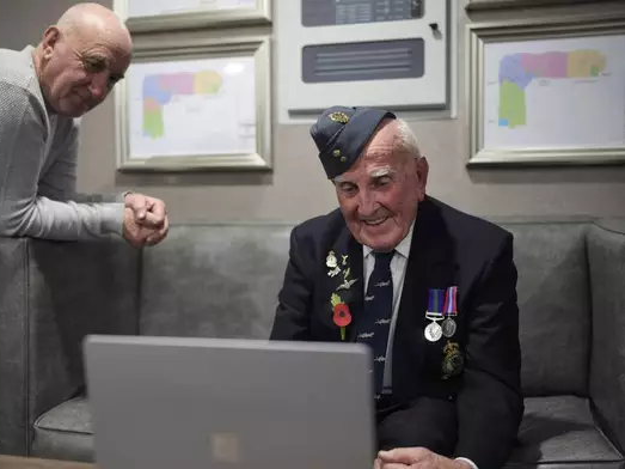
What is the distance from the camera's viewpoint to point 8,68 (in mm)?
1692

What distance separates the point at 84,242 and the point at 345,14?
108 cm

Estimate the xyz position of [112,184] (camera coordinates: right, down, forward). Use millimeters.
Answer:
(-698, -173, 2523)

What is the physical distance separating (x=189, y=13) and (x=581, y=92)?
1.26 m

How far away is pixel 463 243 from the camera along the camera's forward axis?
4.90 ft

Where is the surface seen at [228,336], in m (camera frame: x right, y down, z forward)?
(-0.25, 0.31, 2.19)

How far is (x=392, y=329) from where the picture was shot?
58.5 inches

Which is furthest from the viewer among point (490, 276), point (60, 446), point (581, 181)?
point (581, 181)

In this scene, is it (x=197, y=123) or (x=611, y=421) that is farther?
(x=197, y=123)

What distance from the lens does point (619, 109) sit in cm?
215

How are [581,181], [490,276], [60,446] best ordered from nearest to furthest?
1. [490,276]
2. [60,446]
3. [581,181]

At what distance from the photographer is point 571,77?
217 centimetres

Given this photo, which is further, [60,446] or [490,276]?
[60,446]

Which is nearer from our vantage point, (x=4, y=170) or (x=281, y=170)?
(x=4, y=170)

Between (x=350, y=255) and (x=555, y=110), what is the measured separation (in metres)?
1.00

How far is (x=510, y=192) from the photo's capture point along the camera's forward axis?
7.34ft

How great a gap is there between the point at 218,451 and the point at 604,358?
3.87ft

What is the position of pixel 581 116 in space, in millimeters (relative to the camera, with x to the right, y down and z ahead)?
(794, -348, 2174)

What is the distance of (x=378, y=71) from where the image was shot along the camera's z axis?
7.53ft

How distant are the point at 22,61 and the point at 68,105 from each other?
0.48ft

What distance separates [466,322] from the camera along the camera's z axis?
1460 mm

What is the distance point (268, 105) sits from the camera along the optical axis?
7.76 ft

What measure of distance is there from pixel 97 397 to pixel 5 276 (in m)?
1.01
